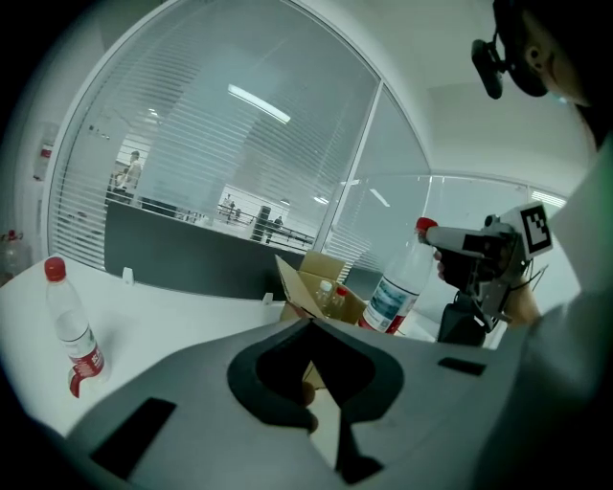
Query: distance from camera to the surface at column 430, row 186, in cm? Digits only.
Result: 139.3
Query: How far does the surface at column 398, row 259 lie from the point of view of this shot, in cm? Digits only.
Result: 18.0
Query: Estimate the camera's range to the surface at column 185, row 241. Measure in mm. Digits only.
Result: 378
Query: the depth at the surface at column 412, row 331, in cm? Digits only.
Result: 74.2
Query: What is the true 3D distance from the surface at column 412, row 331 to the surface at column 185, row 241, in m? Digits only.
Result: 1.268
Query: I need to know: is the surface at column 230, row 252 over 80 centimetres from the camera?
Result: No.
